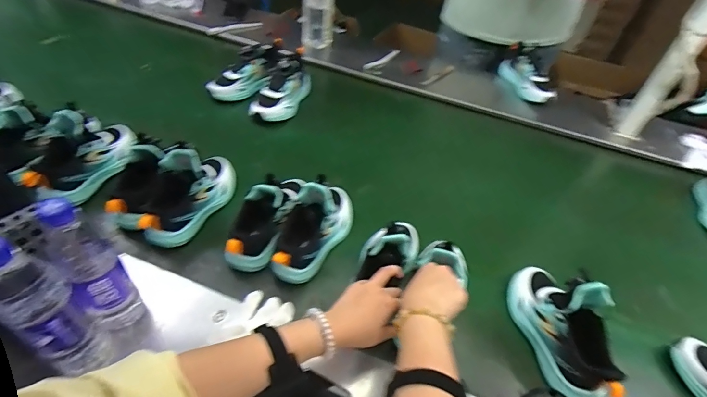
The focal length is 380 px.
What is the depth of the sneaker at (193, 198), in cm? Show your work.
Edge pixels: (195, 149), (160, 247)
True size across the line of sight ≈ 18.0 cm
Size in pixels = sqrt((195 - 160)^2 + (247 - 149)^2) = 104 px
Depth = focal length * true size / size in pixels = 380 * 18.0 / 104 = 65.8 cm
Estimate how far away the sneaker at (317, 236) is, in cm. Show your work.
Edge pixels: (335, 186), (290, 284)
True size across the line of sight ≈ 18.3 cm
Size in pixels = sqrt((335 - 290)^2 + (284 - 186)^2) = 108 px
Depth = focal length * true size / size in pixels = 380 * 18.3 / 108 = 64.4 cm
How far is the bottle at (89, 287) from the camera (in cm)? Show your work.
Edge pixels: (49, 198), (136, 350)
True size across the line of sight ≈ 21.9 cm
Size in pixels = sqrt((136 - 49)^2 + (350 - 198)^2) = 175 px
Depth = focal length * true size / size in pixels = 380 * 21.9 / 175 = 47.6 cm
